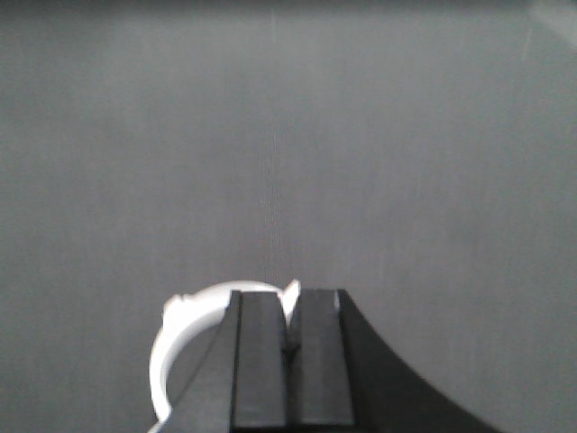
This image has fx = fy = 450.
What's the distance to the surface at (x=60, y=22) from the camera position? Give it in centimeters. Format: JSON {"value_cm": 78.6}
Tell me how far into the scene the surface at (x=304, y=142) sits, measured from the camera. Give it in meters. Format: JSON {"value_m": 0.541}
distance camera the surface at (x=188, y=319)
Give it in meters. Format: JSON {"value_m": 0.367}
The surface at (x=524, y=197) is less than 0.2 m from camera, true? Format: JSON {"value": false}
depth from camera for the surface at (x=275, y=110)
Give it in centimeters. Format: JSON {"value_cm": 59.0}
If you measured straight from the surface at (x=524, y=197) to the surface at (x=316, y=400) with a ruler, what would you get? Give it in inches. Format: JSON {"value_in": 18.3}
